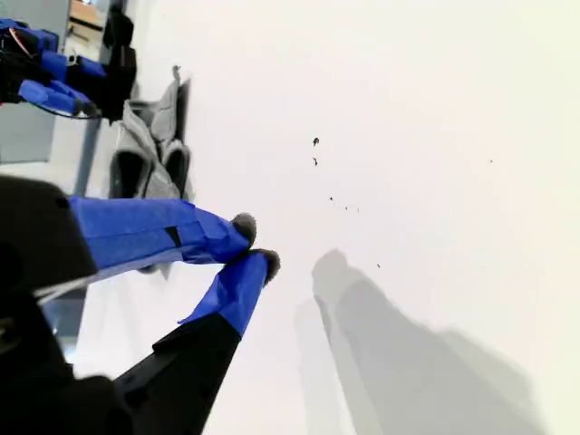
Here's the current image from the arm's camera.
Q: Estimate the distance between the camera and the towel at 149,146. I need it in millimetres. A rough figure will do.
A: Roughly 363mm.
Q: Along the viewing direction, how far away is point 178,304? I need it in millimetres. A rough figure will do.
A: Roughly 304mm.
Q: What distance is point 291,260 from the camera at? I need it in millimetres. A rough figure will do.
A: Roughly 180mm.
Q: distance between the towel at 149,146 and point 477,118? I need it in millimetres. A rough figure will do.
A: Roughly 309mm.
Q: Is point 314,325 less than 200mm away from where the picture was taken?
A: Yes.
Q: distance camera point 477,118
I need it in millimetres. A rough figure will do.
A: Roughly 112mm.
